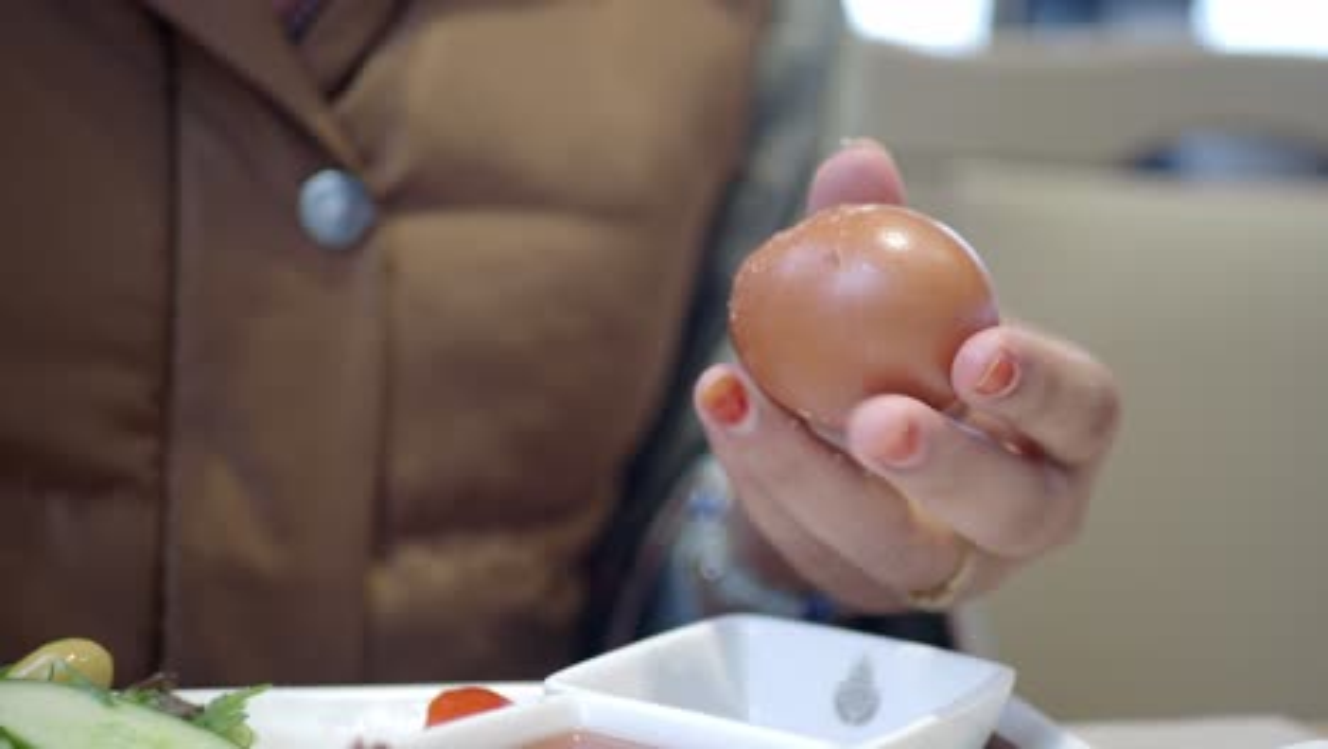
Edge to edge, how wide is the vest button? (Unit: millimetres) about 19 mm
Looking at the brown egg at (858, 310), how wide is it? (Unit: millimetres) about 38 mm
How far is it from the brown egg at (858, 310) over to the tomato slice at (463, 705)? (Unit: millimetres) about 112 mm
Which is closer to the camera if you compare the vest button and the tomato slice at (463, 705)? the tomato slice
